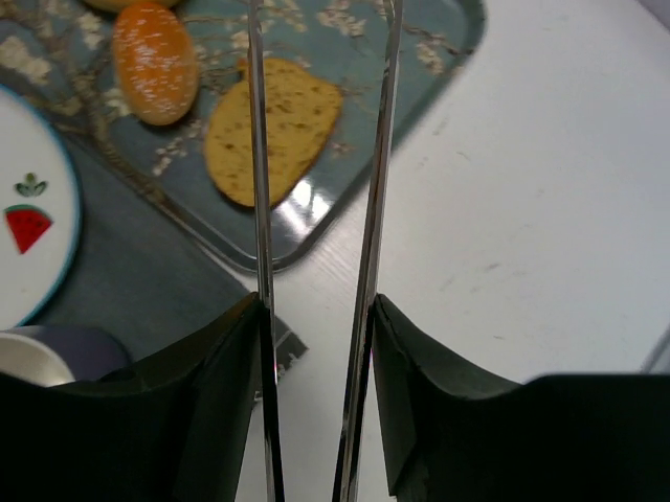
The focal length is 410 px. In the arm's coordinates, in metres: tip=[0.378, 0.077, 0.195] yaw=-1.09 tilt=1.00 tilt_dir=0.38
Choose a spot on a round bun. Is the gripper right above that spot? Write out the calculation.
Round bun: pixel (152, 44)
Spot straight below the gripper: (294, 302)
Offset right in the image ≈ -0.101 m
Offset up in the image ≈ 0.172 m
Image right, in the arm's axes = (cos(yaw), sin(yaw)) = (cos(-1.09), sin(-1.09)) = (0.462, -0.887)
Image up, in the arm's axes = (-sin(yaw), cos(yaw)) = (0.887, 0.462)
Move = offset right · image right + offset up · image up = -0.101 · (0.462, -0.887) + 0.172 · (0.887, 0.462) = (0.106, 0.169) m
Goal = tip + move = (0.378, 0.077) + (0.106, 0.169) = (0.484, 0.246) m
Distance to move = √(0.106² + 0.169²) = 0.199 m
Lined up (within 0.02 m)? 0.199 ≥ 0.02, so no
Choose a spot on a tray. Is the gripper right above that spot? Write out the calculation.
Tray: pixel (336, 37)
Spot straight below the gripper: (294, 302)
Offset right in the image ≈ 0.030 m
Offset up in the image ≈ 0.218 m
Image right, in the arm's axes = (cos(yaw), sin(yaw)) = (cos(-1.09), sin(-1.09)) = (0.462, -0.887)
Image up, in the arm's axes = (-sin(yaw), cos(yaw)) = (0.887, 0.462)
Move = offset right · image right + offset up · image up = 0.030 · (0.462, -0.887) + 0.218 · (0.887, 0.462) = (0.207, 0.074) m
Goal = tip + move = (0.378, 0.077) + (0.207, 0.074) = (0.585, 0.151) m
Distance to move = √(0.207² + 0.074²) = 0.220 m
Lined up (within 0.02 m)? 0.220 ≥ 0.02, so no
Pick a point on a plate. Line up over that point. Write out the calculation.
Plate: pixel (40, 214)
Spot straight below the gripper: (294, 302)
Offset right in the image ≈ -0.185 m
Offset up in the image ≈ 0.062 m
Image right, in the arm's axes = (cos(yaw), sin(yaw)) = (cos(-1.09), sin(-1.09)) = (0.462, -0.887)
Image up, in the arm's axes = (-sin(yaw), cos(yaw)) = (0.887, 0.462)
Move = offset right · image right + offset up · image up = -0.185 · (0.462, -0.887) + 0.062 · (0.887, 0.462) = (-0.030, 0.193) m
Goal = tip + move = (0.378, 0.077) + (-0.030, 0.193) = (0.348, 0.270) m
Distance to move = √((-0.030)² + 0.193²) = 0.195 m
Lined up to begin with (within 0.02 m)? 0.195 ≥ 0.02, so no
